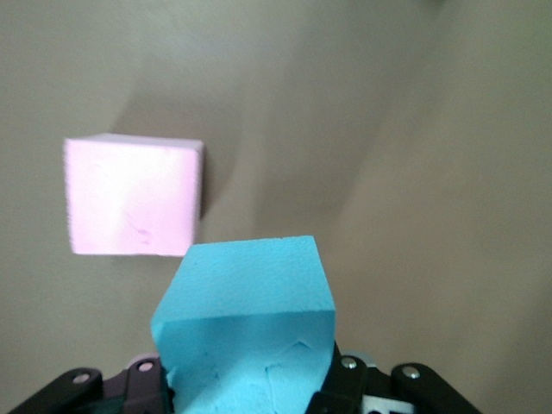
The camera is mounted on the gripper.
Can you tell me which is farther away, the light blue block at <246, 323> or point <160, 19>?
point <160, 19>
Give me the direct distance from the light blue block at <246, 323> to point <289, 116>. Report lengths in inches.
around 6.4 inches
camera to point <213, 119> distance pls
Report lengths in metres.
around 0.225 metres
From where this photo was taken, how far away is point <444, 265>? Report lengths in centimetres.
around 29.0 centimetres
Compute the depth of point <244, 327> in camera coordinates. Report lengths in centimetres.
around 10.6 centimetres
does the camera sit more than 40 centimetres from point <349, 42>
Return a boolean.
false
